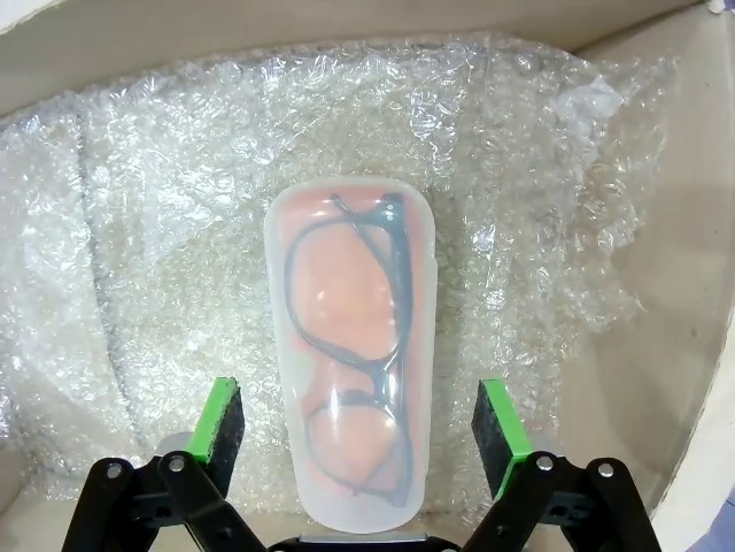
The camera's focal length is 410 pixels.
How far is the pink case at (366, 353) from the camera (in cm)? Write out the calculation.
True span ≈ 6.6 cm
Edges: (279, 359), (434, 349)
Apparent span = √((434 - 279)² + (359 - 349)²) = 155 px
Depth = focal length × true span / apparent span = 410 × 6.6 / 155 = 17.5 cm
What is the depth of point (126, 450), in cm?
20.7
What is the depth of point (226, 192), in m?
0.166
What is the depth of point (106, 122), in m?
0.152
